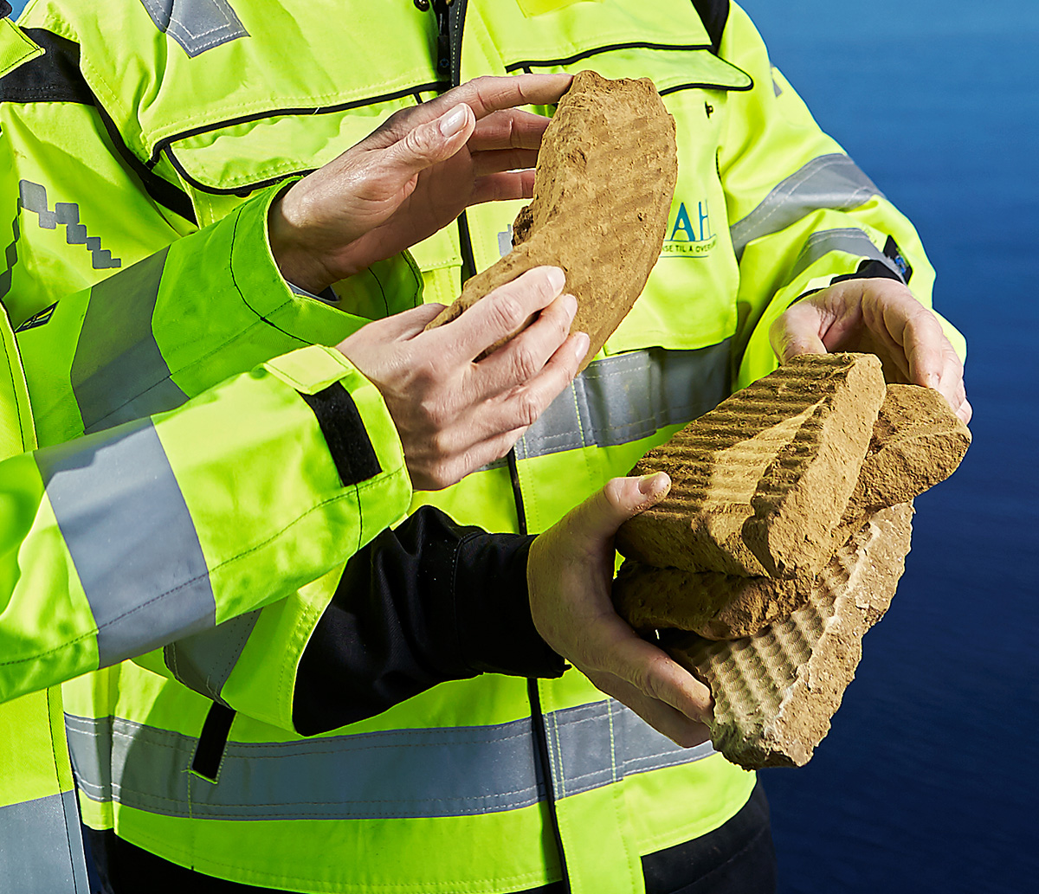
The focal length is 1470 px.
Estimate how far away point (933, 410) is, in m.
0.74
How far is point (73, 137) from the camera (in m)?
0.79
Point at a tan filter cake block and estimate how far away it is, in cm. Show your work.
Location: (594, 202)
Edges: (488, 352), (642, 78)
Apparent span = √((642 − 488)² + (352 − 78)²) = 314 px
Physical span ≈ 16.0 cm
Depth = focal length × physical span / apparent span = 1470 × 16.0 / 314 = 74.9 cm
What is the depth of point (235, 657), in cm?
73.6
